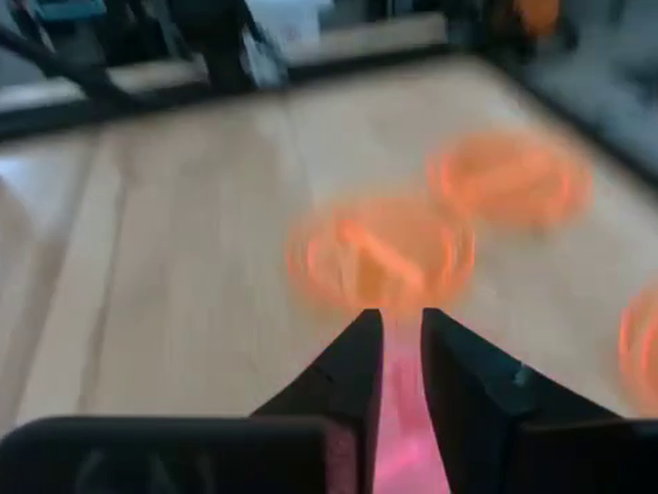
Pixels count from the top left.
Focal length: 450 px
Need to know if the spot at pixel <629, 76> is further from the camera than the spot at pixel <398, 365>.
yes
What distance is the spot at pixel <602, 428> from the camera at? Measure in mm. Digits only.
38
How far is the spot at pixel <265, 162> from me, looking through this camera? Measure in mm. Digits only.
465
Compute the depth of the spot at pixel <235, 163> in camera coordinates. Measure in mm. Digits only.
469
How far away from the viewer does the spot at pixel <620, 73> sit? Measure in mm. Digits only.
2183
